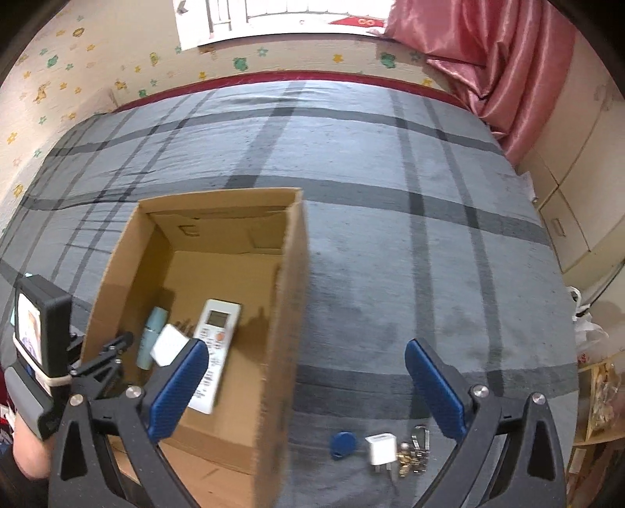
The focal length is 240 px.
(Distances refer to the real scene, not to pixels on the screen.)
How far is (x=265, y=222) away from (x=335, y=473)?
11.54 inches

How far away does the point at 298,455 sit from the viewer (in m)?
0.204

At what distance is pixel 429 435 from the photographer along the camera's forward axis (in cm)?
20.4

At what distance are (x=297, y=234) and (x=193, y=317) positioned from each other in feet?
0.607

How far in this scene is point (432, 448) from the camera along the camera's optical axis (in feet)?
0.641

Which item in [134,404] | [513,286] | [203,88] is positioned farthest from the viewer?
[203,88]

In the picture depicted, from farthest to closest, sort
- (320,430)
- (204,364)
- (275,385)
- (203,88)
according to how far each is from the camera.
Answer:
1. (203,88)
2. (320,430)
3. (275,385)
4. (204,364)

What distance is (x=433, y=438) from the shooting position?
0.661ft

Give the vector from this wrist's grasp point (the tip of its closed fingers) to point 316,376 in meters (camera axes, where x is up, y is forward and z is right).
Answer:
(-0.080, 0.119, 0.008)

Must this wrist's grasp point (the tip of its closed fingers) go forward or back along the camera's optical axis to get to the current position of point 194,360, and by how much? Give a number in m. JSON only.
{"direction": "back", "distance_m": 0.035}

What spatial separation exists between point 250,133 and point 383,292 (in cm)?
45.9

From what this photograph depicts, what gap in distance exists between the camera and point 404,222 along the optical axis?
13.80 inches

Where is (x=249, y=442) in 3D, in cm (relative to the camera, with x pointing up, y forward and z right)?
(-19.2, 21.4, -6.7)

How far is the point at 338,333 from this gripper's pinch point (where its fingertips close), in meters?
0.152

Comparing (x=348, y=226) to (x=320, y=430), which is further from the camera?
(x=348, y=226)

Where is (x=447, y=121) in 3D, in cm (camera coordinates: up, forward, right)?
(44.6, 52.4, 41.4)

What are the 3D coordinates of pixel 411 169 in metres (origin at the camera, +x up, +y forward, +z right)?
(0.201, 0.415, 0.203)

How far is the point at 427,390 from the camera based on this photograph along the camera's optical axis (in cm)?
8.4

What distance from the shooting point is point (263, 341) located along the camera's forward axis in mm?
269

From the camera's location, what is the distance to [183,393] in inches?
3.14

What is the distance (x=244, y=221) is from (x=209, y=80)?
3.989 feet

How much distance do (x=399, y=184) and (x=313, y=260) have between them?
225 millimetres

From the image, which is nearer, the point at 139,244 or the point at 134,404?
the point at 134,404

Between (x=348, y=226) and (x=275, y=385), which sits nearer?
(x=275, y=385)

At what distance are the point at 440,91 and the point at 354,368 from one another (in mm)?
1243

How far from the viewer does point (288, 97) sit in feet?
1.837

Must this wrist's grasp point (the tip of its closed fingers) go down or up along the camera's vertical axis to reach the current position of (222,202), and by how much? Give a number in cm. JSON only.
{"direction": "up", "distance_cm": 10.9}
